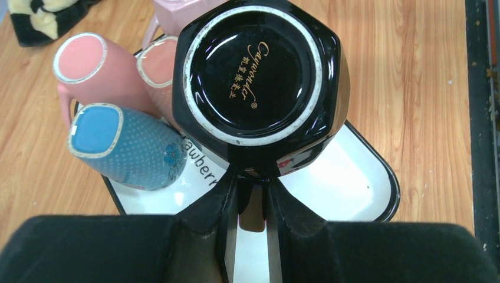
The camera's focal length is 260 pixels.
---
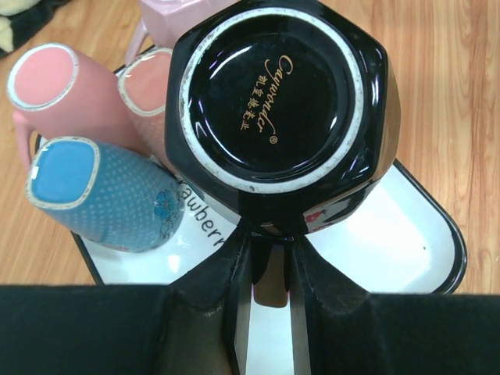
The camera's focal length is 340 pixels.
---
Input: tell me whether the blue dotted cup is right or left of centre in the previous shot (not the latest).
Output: left
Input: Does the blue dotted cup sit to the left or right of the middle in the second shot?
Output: left
